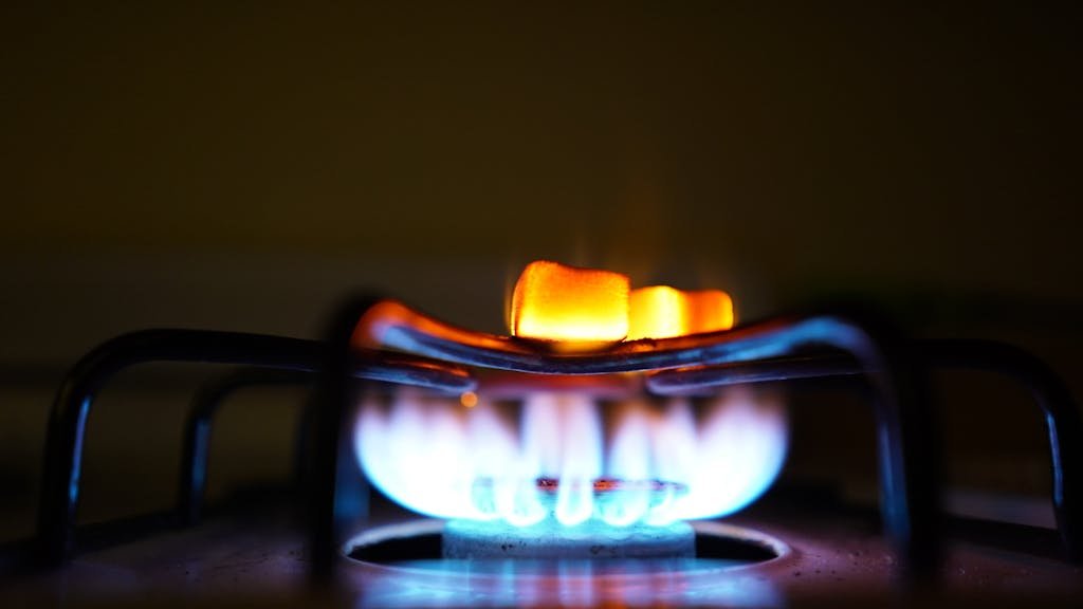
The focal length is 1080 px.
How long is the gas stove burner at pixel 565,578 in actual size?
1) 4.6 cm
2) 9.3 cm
2

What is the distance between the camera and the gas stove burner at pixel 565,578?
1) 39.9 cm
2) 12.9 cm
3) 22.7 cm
3

